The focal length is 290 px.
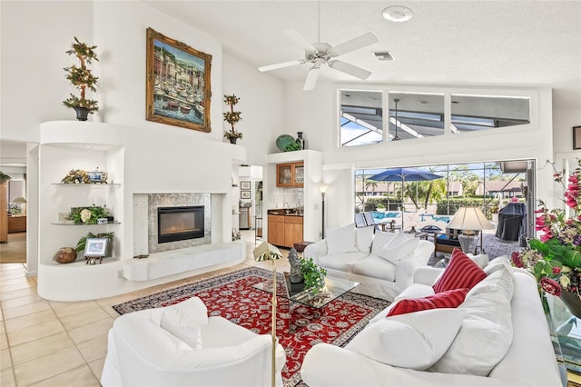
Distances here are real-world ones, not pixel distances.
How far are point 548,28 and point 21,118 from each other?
6265mm

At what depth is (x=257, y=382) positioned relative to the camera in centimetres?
156

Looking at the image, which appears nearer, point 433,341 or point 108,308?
point 433,341

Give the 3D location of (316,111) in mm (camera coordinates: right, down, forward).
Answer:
(620, -1969, 7070)

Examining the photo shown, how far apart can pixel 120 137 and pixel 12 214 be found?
26.3ft

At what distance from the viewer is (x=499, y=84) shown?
4.55 meters

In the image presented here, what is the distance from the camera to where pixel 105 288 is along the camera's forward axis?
3.93 m

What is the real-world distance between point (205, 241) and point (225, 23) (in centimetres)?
381

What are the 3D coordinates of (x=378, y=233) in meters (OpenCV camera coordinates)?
(1.30, 0.60, 4.37)

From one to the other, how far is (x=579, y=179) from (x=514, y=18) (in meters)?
2.28

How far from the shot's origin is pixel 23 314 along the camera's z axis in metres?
3.32

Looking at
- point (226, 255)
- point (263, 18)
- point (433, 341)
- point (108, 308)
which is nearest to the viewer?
point (433, 341)

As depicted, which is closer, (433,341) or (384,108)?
(433,341)

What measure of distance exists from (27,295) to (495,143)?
7.21 metres

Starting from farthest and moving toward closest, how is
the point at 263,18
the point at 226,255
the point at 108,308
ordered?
the point at 226,255, the point at 263,18, the point at 108,308

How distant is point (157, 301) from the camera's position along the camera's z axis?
3.75 meters

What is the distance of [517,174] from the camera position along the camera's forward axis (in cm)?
493

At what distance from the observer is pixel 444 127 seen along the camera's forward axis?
5.35 m

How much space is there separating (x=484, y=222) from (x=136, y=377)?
10.5 ft

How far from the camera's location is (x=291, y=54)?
557cm

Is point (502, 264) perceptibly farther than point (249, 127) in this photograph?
No

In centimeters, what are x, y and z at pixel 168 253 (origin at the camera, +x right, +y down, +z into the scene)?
(-194, 96, 469)

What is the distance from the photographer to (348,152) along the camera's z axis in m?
6.60
